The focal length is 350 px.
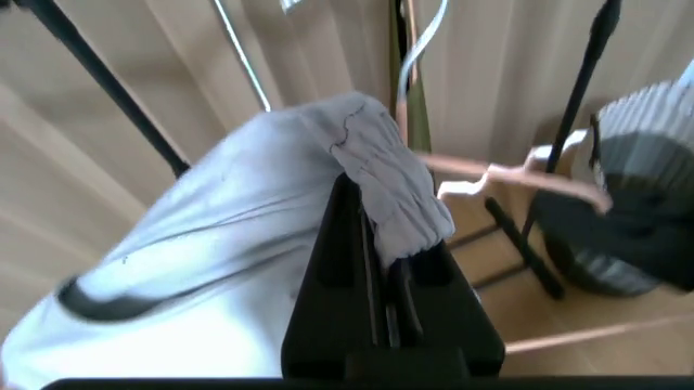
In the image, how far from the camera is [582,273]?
39.59 inches

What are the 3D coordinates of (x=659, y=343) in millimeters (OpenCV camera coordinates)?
(865, 409, 970)

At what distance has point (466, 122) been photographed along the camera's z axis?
1.099m

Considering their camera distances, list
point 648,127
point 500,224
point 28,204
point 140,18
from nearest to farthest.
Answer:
1. point 140,18
2. point 28,204
3. point 648,127
4. point 500,224

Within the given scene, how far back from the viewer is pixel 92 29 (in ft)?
1.955

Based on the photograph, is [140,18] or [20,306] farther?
[20,306]

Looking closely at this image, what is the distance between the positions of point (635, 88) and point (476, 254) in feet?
2.704

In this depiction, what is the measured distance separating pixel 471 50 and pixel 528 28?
15.5 cm

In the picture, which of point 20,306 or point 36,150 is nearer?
point 36,150

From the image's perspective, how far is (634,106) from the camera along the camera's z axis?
0.968 metres

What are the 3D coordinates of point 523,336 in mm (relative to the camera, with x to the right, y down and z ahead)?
(531, 419, 1047)

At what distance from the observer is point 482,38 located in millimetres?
884

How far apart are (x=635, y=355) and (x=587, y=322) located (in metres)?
0.128

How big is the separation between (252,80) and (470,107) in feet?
2.116

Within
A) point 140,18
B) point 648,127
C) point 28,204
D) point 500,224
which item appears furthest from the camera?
point 500,224

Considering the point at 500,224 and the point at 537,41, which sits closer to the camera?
the point at 537,41

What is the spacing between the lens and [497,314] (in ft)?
3.580

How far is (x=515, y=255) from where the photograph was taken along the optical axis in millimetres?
1191

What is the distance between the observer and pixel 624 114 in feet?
3.203

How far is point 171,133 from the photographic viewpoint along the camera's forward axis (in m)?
0.784

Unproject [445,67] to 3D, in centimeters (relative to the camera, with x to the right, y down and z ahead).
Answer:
(26.4, -32.9, 92.5)

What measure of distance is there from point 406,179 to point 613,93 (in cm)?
150.6

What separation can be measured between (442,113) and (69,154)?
93.0 cm
